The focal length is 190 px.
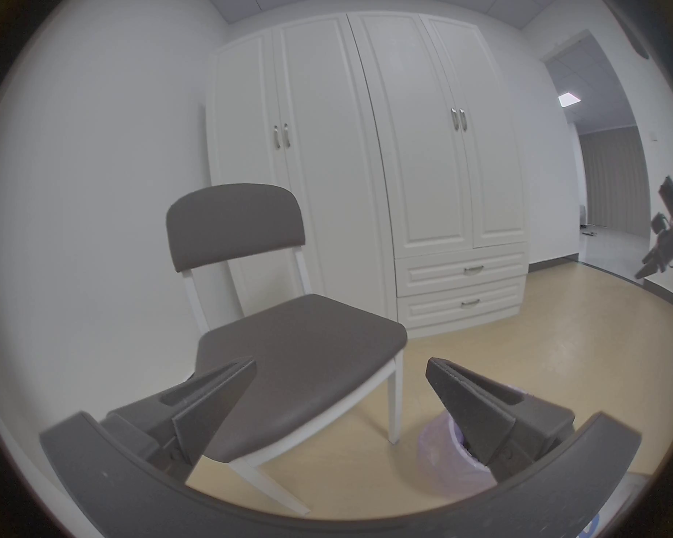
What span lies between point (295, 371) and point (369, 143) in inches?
32.36

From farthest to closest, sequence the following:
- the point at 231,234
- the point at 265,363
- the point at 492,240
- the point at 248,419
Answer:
the point at 492,240 → the point at 231,234 → the point at 265,363 → the point at 248,419

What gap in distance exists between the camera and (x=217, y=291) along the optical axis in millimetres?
1040

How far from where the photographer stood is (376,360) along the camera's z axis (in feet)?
0.908

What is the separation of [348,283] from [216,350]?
61.4 cm

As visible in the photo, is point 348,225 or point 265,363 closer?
point 265,363

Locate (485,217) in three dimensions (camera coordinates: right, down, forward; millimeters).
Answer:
(704, -244, 727)

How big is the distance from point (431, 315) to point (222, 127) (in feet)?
4.549

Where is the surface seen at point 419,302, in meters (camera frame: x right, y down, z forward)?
(0.402, 0.163, 0.862)

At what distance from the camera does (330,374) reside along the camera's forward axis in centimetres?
25.6

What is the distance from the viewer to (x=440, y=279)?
2.684 ft

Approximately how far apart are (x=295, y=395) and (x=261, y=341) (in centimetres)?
17.3

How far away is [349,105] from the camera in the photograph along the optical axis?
25.31 inches

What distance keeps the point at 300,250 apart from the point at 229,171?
1.850 feet

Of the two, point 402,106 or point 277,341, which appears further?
point 402,106

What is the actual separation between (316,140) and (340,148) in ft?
0.358

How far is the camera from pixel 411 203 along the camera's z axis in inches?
29.34

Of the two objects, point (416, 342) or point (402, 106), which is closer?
point (402, 106)

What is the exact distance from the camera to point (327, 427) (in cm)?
53.4

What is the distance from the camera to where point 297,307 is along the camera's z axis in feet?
1.651

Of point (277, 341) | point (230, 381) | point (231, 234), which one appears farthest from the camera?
point (231, 234)

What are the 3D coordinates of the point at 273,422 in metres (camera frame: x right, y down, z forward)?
(-0.077, 0.185, 0.183)

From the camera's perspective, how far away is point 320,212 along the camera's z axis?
78.1 centimetres
